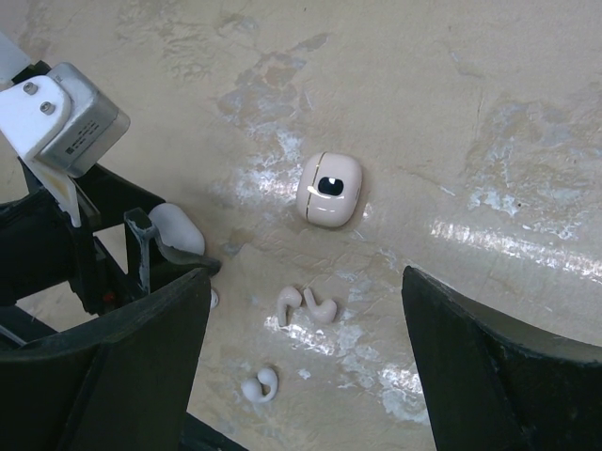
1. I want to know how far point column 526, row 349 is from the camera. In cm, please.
6.8 cm
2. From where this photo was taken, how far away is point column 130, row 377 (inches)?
3.2 in
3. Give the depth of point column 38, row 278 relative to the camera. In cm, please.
21.1 cm
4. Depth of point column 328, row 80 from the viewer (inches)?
11.8 in
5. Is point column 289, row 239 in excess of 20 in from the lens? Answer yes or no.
no
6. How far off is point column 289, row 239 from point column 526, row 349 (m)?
0.232 m
